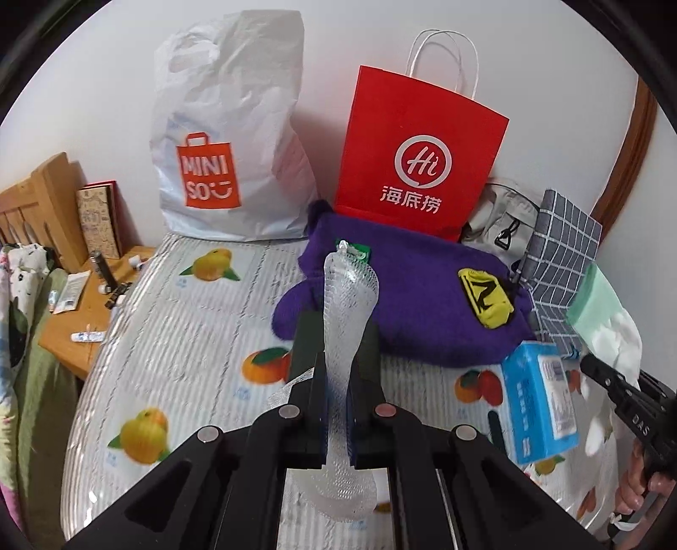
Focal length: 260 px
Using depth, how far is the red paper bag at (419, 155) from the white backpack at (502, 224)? 21.6 cm
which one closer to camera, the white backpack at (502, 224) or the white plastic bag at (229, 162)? the white plastic bag
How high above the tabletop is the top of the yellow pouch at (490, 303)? 3.7 cm
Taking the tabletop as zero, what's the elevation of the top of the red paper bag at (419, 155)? 25.8 cm
